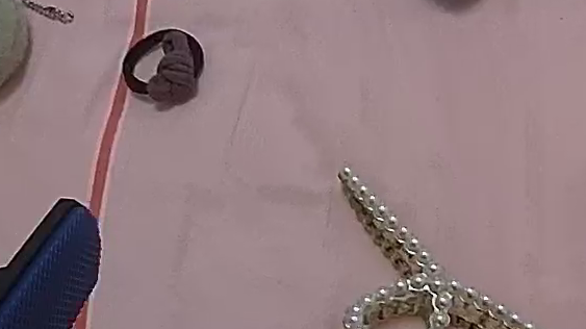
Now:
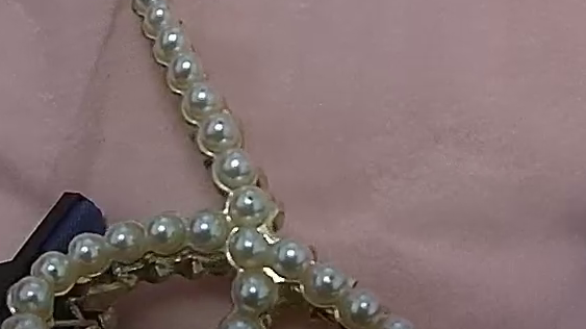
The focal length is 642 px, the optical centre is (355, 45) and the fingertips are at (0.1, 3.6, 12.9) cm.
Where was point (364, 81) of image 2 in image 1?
[466, 212]
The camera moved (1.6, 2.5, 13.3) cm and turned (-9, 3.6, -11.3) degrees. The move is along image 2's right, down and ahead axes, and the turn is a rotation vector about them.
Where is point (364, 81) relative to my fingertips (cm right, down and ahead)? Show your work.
Same point in image 1: (466, 212)
Lens distortion: too large to triangulate
Depth ≈ 11.3 cm
Right of the camera = (x − centre x) × depth / focal length = (364 − 355) × 11.3 / 642 = 0.2 cm
Down from the camera = (y − centre y) × depth / focal length = (81 − 45) × 11.3 / 642 = 0.6 cm
Offset = (right, down, depth) − fingertips = (0.2, 0.6, 11.3) − (0.1, 3.6, 12.9) = (0.1, -3.0, -1.6) cm
Between the fingers? no
